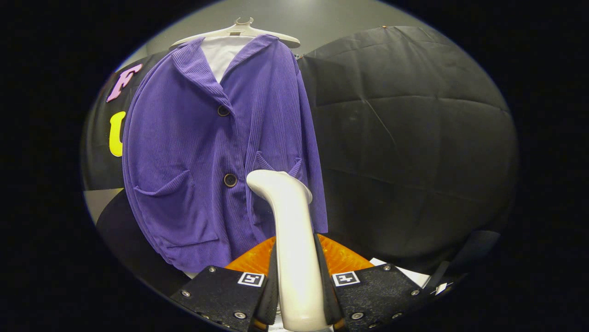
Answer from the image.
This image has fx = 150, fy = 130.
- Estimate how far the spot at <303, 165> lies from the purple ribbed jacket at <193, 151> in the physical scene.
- About 19.1 centimeters
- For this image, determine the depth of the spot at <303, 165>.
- About 27.6 centimeters
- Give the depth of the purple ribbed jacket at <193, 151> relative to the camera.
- About 18.3 centimeters
